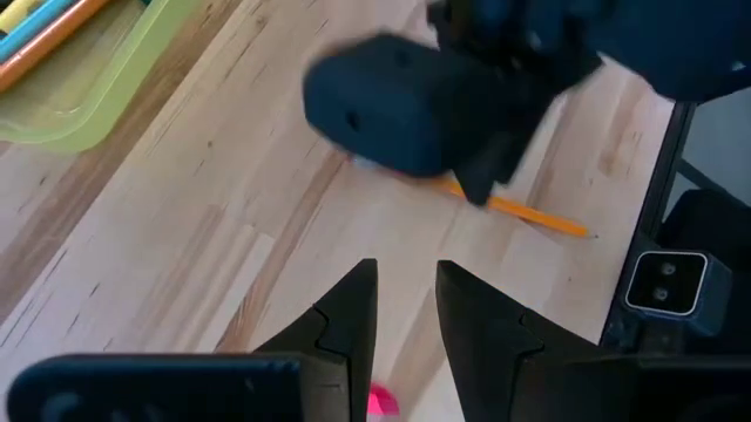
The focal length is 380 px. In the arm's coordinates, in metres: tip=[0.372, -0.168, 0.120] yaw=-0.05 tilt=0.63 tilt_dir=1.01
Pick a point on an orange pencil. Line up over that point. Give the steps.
Orange pencil: pixel (61, 33)
Going straight down, the gripper lands at: (329, 283)
Offset right in the picture ≈ -0.139 m
Offset up in the picture ≈ 0.121 m
Picture right, in the arm's axes = (cos(yaw), sin(yaw)) = (cos(-0.05), sin(-0.05)) = (0.999, -0.050)
Picture up, in the arm's axes = (-sin(yaw), cos(yaw)) = (0.050, 0.999)
Move = offset right × picture right + offset up × picture up = -0.139 × (0.999, -0.050) + 0.121 × (0.050, 0.999) = (-0.133, 0.128) m
Goal = tip + move = (0.372, -0.168) + (-0.133, 0.128) = (0.239, -0.040) m
Distance to move = √((-0.133)² + 0.128²) = 0.185 m
Lined up already (within 0.02 m)? 0.185 ≥ 0.02, so no
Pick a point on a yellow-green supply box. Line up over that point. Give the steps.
Yellow-green supply box: pixel (63, 106)
Going straight down, the gripper lands at: (329, 283)
Offset right in the picture ≈ -0.138 m
Offset up in the picture ≈ 0.087 m
Picture right, in the arm's axes = (cos(yaw), sin(yaw)) = (cos(-0.05), sin(-0.05)) = (0.999, -0.050)
Picture up, in the arm's axes = (-sin(yaw), cos(yaw)) = (0.050, 0.999)
Move = offset right × picture right + offset up × picture up = -0.138 × (0.999, -0.050) + 0.087 × (0.050, 0.999) = (-0.134, 0.094) m
Goal = tip + move = (0.372, -0.168) + (-0.134, 0.094) = (0.238, -0.074) m
Distance to move = √((-0.134)² + 0.094²) = 0.164 m
Lined up already (within 0.02 m)? 0.164 ≥ 0.02, so no
